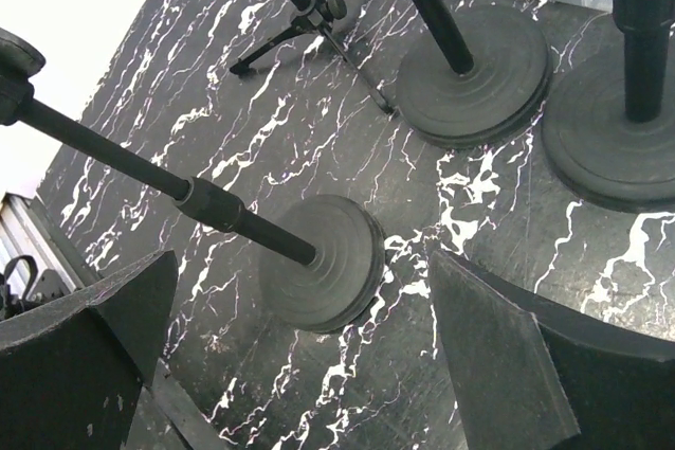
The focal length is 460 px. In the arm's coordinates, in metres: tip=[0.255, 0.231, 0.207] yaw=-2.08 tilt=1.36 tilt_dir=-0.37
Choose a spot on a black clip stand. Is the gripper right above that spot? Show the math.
Black clip stand: pixel (321, 5)
Going straight down, the gripper lands at: (465, 336)
Offset right in the picture ≈ -0.069 m
Offset up in the picture ≈ 0.294 m
Picture right, in the arm's axes = (cos(yaw), sin(yaw)) = (cos(-2.08), sin(-2.08)) = (-0.487, -0.873)
Picture up, in the arm's axes = (-sin(yaw), cos(yaw)) = (0.873, -0.487)
Move = offset right * picture right + offset up * picture up = -0.069 * (-0.487, -0.873) + 0.294 * (0.873, -0.487) = (0.290, -0.083) m
New position = tip + move = (0.255, 0.231) + (0.290, -0.083) = (0.545, 0.148) m
Length of the move = sqrt(0.290^2 + (-0.083)^2) = 0.302 m
Lined up (within 0.02 m)? 0.302 >= 0.02, so no
